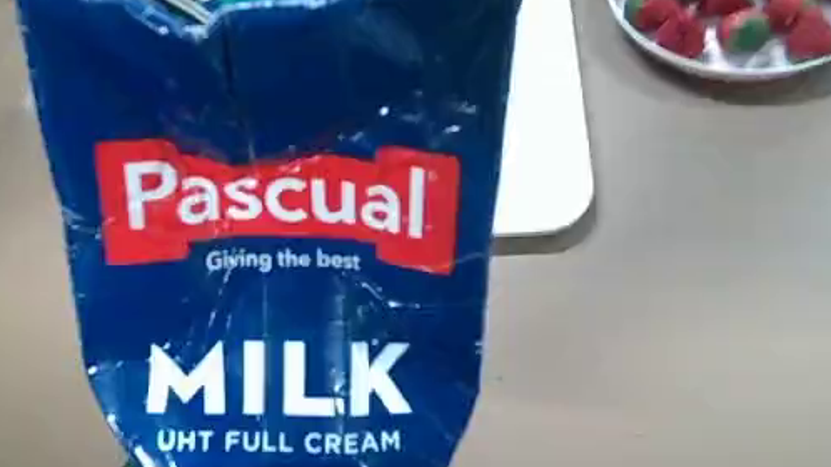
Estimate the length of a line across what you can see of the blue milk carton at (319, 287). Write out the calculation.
Physical size ≈ 5.4 cm
Edges: (73, 286), (485, 289)
Apparent size = √((485 − 73)² + (289 − 286)²) = 412 px
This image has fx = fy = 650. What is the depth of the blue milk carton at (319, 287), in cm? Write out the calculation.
Distance from the camera = focal length × physical size ÷ apparent size = 650 × 5.4 ÷ 412 = 8.5 cm
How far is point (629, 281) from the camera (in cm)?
40.4
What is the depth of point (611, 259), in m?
0.413
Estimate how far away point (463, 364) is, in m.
0.085
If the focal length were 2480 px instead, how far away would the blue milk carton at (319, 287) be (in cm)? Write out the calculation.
Distance from the camera = focal length × physical size ÷ apparent size = 2480 × 5.4 ÷ 412 = 32.5 cm
